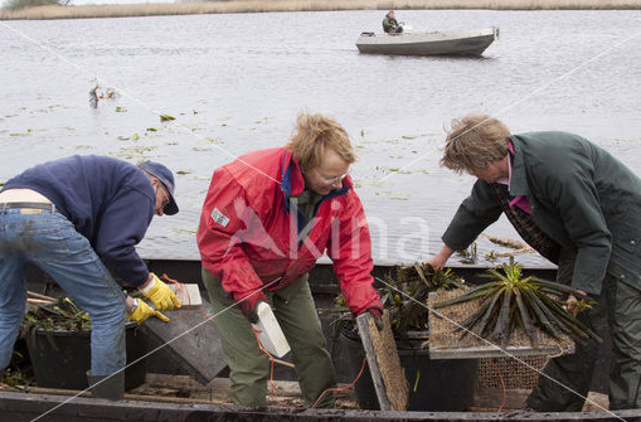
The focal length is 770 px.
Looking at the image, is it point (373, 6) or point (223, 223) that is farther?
point (373, 6)

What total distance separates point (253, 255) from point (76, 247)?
825mm

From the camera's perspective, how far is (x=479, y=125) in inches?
130

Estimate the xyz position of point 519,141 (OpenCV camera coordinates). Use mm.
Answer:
(876, -305, 3386)

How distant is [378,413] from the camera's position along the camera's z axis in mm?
3338

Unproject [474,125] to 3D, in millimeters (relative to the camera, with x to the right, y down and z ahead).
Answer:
(662, -369, 3318)

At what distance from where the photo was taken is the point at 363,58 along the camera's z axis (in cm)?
2804

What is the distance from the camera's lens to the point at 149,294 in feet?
12.7

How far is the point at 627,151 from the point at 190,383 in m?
11.1

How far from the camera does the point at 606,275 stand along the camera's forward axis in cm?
356

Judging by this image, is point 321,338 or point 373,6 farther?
point 373,6

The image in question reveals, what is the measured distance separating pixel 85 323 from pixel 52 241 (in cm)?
96

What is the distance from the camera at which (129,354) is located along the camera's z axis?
4.27 metres

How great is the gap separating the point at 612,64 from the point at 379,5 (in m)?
29.8

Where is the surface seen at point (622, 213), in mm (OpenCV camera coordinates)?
(1356, 11, 3438)

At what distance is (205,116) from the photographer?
17.4 metres

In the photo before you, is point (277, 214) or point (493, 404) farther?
point (493, 404)

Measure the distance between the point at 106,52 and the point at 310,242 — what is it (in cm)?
2980

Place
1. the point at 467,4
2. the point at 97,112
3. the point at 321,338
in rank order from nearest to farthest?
1. the point at 321,338
2. the point at 97,112
3. the point at 467,4

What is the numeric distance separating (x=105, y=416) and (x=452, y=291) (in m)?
1.78

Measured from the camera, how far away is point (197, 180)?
1221 cm

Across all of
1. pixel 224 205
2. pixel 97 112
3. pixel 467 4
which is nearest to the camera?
pixel 224 205

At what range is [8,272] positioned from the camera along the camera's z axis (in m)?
3.63
